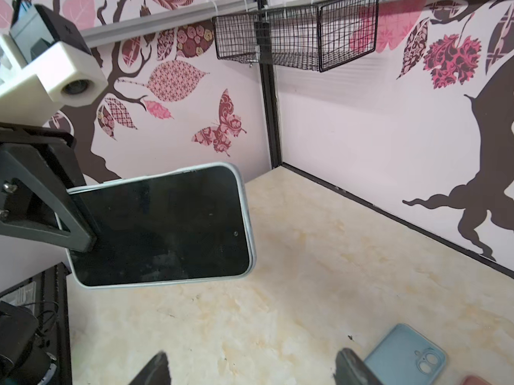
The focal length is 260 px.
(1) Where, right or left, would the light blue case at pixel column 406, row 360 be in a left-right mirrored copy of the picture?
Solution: left
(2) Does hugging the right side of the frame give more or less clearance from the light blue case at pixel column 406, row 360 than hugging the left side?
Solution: less
